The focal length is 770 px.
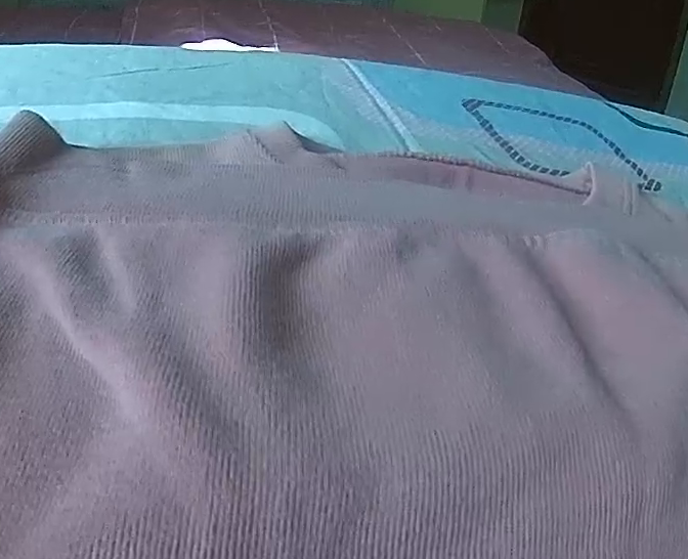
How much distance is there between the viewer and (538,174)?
39.2cm

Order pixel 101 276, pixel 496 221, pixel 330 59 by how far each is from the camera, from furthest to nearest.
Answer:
pixel 330 59 → pixel 496 221 → pixel 101 276

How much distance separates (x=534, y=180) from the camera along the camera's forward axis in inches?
14.51

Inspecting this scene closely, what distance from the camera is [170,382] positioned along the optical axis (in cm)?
19.6

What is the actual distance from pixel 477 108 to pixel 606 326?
0.852ft

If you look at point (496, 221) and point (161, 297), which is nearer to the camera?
point (161, 297)

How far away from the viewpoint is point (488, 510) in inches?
6.84

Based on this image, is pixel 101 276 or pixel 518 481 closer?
pixel 518 481

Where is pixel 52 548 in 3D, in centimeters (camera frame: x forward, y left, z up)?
(14.5, 6.1, -5.6)

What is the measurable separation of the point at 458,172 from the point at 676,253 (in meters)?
0.11

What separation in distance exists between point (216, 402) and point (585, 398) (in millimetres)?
106

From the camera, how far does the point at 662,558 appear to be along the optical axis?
180 millimetres

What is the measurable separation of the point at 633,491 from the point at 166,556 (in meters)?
0.12

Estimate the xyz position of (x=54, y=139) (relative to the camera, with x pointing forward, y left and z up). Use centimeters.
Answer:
(30.0, 11.6, 6.2)

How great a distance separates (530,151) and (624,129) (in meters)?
0.14

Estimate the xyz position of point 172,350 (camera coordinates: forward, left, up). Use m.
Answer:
(0.207, 0.047, -0.020)

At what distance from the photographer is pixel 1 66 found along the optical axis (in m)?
0.42

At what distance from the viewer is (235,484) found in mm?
169

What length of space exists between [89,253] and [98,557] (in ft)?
0.41

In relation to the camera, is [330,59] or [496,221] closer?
[496,221]

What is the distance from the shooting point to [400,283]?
24.6 centimetres

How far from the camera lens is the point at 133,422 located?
0.18 meters

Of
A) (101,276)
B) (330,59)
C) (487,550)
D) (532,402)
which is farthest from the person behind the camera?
(330,59)
